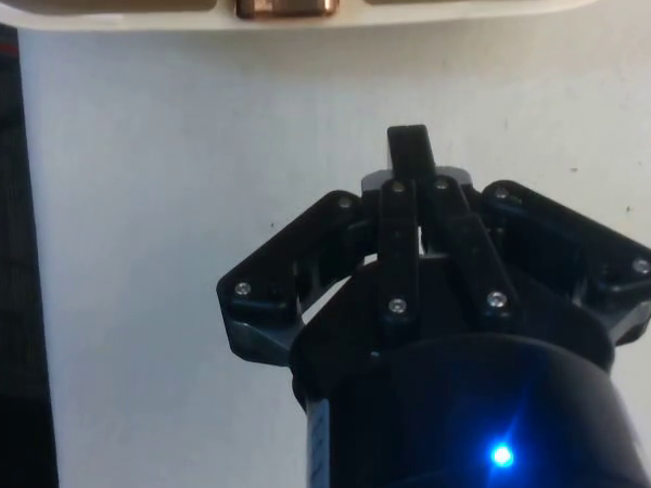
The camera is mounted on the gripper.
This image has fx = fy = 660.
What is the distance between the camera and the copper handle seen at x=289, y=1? The depth is 0.277 meters.
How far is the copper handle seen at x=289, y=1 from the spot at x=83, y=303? Approximately 0.324 meters.
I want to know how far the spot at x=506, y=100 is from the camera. It's 0.428 meters away.
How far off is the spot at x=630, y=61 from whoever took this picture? Looks like 0.414 meters.
